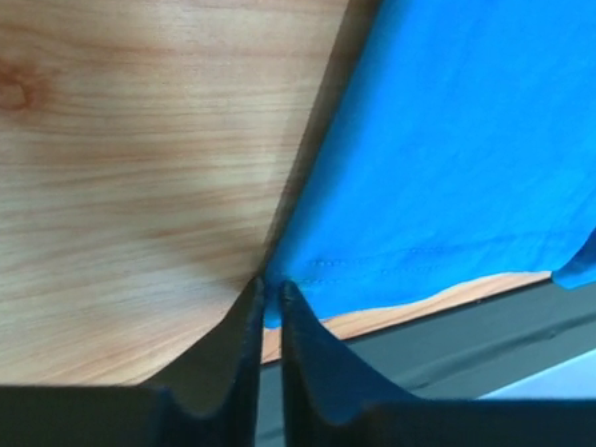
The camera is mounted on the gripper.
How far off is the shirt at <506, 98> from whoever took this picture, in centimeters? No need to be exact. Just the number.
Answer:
13
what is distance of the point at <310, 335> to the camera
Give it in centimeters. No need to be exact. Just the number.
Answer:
10
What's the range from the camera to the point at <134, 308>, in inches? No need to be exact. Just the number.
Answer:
5
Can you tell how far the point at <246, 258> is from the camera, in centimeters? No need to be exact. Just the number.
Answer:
14
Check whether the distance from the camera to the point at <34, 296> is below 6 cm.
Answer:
Nope
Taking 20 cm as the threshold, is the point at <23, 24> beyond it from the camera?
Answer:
Nope
